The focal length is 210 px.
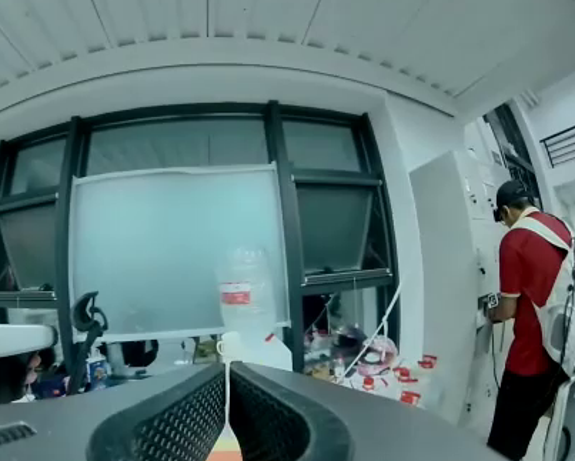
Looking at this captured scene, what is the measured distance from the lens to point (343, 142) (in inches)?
83.84

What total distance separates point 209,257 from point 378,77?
2.147 m

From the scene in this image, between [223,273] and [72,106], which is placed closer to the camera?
[223,273]

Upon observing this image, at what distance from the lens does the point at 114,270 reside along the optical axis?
1164mm

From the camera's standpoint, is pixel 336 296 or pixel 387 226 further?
pixel 336 296

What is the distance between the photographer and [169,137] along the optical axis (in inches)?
61.27

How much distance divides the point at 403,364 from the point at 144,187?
226.2 centimetres

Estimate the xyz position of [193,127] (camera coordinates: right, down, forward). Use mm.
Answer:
(-753, -894, 1640)

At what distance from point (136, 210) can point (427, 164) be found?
2121mm

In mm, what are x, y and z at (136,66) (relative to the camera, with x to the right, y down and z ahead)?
(-989, -1233, 1122)

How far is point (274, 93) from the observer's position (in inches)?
65.46

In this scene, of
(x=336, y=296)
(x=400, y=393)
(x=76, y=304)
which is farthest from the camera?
(x=336, y=296)

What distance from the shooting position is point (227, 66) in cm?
137.8

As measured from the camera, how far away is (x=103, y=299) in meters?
1.095

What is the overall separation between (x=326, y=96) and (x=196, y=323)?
209.8cm

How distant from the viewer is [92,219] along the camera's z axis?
1.161 m

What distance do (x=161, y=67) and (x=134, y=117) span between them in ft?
1.604

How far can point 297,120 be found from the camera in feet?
6.463

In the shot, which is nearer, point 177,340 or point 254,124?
point 177,340

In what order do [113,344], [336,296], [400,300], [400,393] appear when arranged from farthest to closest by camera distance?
[336,296], [400,300], [113,344], [400,393]

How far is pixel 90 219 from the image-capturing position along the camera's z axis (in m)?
1.157

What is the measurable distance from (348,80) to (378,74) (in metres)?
0.347

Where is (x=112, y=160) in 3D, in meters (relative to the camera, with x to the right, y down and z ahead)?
(-1.385, -0.624, 1.368)
